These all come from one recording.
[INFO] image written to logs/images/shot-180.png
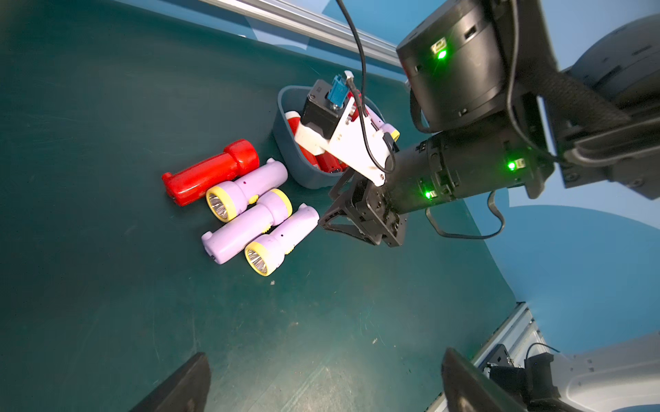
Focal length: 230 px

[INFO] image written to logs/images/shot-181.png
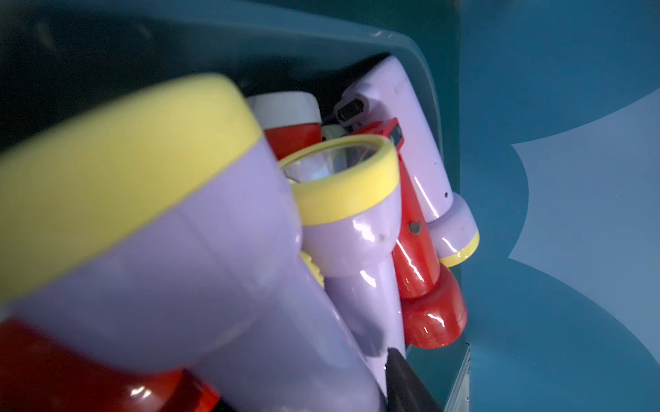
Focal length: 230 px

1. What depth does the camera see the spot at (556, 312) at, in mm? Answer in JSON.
{"result_mm": 427}
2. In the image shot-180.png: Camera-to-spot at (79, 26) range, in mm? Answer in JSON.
{"result_mm": 304}
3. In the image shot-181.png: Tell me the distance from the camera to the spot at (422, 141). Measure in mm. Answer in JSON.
{"result_mm": 129}
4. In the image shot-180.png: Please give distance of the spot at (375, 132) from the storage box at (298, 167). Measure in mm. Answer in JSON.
{"result_mm": 191}
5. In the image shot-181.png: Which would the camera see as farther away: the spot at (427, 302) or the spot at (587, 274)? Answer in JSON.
{"result": "spot at (587, 274)"}
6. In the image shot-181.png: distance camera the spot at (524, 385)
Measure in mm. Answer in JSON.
{"result_mm": 512}
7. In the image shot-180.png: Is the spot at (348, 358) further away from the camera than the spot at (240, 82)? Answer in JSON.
{"result": false}
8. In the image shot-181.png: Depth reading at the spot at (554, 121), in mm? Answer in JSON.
{"result_mm": 341}
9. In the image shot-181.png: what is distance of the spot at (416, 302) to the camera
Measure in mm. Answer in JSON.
{"result_mm": 123}
